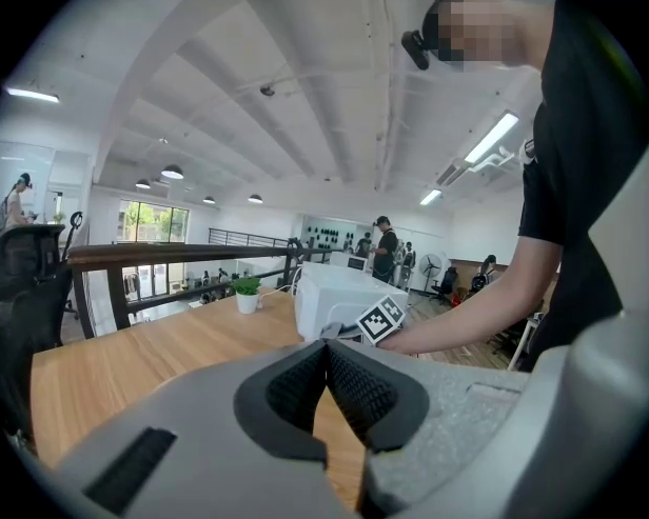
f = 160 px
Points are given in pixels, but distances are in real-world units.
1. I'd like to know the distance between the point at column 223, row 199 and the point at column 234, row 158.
2.46 meters.
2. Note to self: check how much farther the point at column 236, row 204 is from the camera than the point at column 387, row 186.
1.22 meters.
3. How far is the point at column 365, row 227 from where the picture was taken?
5.26 meters.
